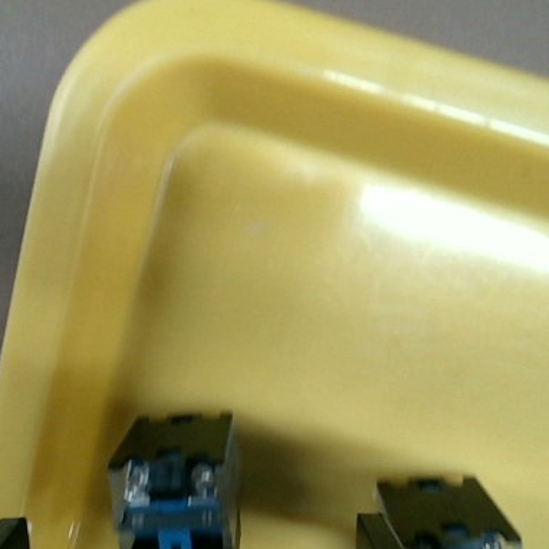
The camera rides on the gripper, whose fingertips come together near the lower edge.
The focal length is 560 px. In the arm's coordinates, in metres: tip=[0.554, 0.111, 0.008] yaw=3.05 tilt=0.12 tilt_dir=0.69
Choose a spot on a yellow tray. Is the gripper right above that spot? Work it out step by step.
Yellow tray: pixel (391, 249)
Going straight down, the gripper lands at: (193, 526)
Offset right in the image ≈ 0.055 m
Offset up in the image ≈ 0.080 m
Image right, in the arm's axes = (cos(yaw), sin(yaw)) = (cos(3.05), sin(3.05)) = (-0.996, 0.091)
Image up, in the arm's axes = (-sin(yaw), cos(yaw)) = (-0.091, -0.996)
Move = offset right · image right + offset up · image up = 0.055 · (-0.996, 0.091) + 0.080 · (-0.091, -0.996) = (-0.062, -0.075) m
Target = tip + move = (0.554, 0.111) + (-0.062, -0.075) = (0.492, 0.036) m
Length of the move = √((-0.062)² + (-0.075)²) = 0.097 m
Lined up (within 0.02 m)? 0.097 ≥ 0.02, so no
